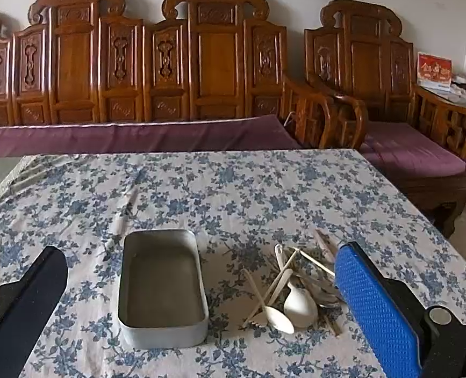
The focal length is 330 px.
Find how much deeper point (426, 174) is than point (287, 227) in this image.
~51.2 cm
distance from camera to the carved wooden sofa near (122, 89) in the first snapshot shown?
~146.1 cm
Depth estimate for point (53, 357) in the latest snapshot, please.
~37.1 cm
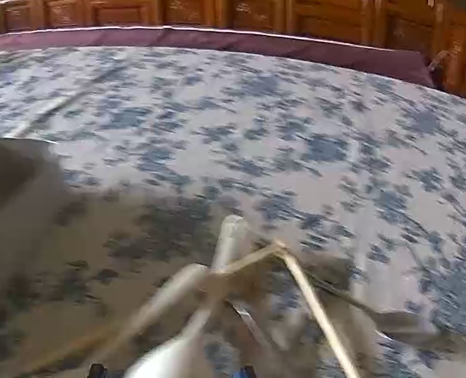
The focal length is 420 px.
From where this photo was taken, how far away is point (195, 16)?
~130.9 cm
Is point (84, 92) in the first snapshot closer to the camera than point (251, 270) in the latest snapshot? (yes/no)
no
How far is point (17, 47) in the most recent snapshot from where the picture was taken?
~123.2 cm
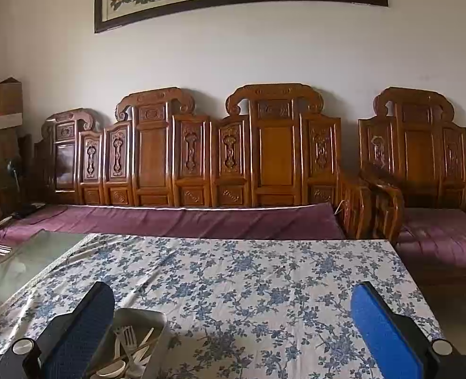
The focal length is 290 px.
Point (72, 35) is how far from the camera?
~162.6 cm
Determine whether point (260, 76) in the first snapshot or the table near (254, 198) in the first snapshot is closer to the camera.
the table near (254, 198) in the first snapshot
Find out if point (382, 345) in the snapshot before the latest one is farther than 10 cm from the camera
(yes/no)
yes
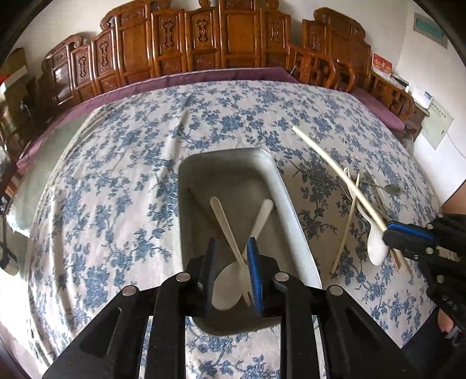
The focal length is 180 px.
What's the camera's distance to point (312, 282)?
~15.1 cm
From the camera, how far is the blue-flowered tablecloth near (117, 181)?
~27.0 cm
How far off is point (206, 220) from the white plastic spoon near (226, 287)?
~9.4 cm
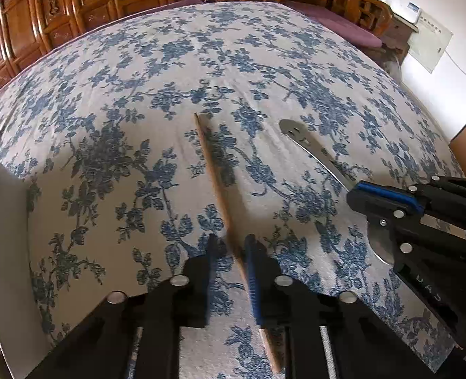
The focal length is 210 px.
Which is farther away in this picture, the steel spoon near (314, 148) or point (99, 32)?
point (99, 32)
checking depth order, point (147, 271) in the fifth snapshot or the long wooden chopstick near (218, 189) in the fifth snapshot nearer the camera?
point (147, 271) in the fifth snapshot
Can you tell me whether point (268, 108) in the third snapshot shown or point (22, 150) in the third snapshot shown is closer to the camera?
point (268, 108) in the third snapshot shown
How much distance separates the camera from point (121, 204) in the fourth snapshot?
~24.5 cm
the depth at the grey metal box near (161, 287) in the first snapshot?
~51.5 cm
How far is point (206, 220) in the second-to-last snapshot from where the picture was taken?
~23.3 cm
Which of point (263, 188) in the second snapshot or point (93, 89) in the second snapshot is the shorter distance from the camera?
point (263, 188) in the second snapshot
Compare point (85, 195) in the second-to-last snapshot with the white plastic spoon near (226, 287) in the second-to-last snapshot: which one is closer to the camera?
the white plastic spoon near (226, 287) in the second-to-last snapshot
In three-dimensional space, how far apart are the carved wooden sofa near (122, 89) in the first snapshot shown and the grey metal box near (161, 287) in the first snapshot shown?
~121.1 cm
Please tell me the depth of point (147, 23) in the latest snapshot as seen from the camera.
~31.2 cm
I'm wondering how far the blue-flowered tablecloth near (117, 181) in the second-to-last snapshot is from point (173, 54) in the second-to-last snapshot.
~106.9 cm
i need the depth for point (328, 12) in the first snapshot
~148.8 cm
